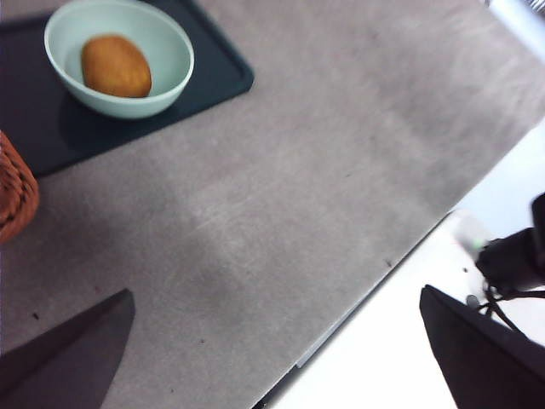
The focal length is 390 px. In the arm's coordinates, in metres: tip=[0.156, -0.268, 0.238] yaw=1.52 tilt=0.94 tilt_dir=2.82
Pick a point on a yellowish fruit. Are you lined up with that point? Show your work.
Yellowish fruit: at (117, 65)
Spot straight below the gripper: (187, 377)
Offset right in the picture ≈ -0.096 m
Offset up in the picture ≈ 0.240 m
Picture right, in the arm's axes = (cos(yaw), sin(yaw)) = (cos(1.52), sin(1.52)) = (0.051, 0.999)
Picture up, in the arm's axes = (-sin(yaw), cos(yaw)) = (-0.999, 0.051)
Move = offset right * picture right + offset up * picture up = -0.096 * (0.051, 0.999) + 0.240 * (-0.999, 0.051) = (-0.245, -0.084) m
Goal = tip + move = (0.156, -0.268) + (-0.245, -0.084) = (-0.089, -0.352) m
Distance to move = sqrt((-0.245)^2 + (-0.084)^2) = 0.259 m
Lined up (within 0.02 m)? 0.259 >= 0.02, so no
